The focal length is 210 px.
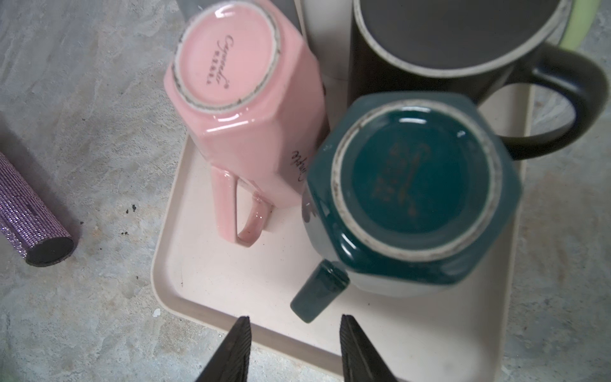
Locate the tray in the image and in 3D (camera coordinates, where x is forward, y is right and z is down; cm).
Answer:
(231, 290), at (18.8, -5.4, 6.9)

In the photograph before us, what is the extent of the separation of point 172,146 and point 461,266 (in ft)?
0.830

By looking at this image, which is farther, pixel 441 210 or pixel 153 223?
pixel 153 223

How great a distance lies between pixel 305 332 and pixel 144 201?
19.9cm

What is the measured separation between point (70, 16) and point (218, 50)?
0.377 metres

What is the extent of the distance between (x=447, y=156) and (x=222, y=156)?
0.087 meters

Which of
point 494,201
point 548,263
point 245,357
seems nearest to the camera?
point 494,201

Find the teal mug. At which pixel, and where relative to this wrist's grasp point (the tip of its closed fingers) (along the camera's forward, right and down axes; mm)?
(413, 192), offset (-29, 37, -54)

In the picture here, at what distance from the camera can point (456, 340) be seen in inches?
5.89

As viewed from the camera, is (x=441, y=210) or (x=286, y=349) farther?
(x=286, y=349)

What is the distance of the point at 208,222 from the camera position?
0.202 meters

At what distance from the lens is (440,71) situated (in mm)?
85

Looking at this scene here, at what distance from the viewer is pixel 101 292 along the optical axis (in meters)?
0.221

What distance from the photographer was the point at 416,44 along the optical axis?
0.292 ft

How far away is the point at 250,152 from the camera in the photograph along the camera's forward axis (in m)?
0.094

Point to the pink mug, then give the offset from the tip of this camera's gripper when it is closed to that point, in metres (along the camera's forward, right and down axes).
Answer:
(241, 99), offset (-0.011, -0.019, -0.089)

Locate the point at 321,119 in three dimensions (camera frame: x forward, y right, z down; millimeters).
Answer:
(110, 14, -41)

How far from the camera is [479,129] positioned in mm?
61

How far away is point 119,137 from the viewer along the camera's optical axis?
0.243m

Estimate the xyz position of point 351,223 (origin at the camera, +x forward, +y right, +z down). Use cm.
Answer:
(6.5, 1.7, 0.5)
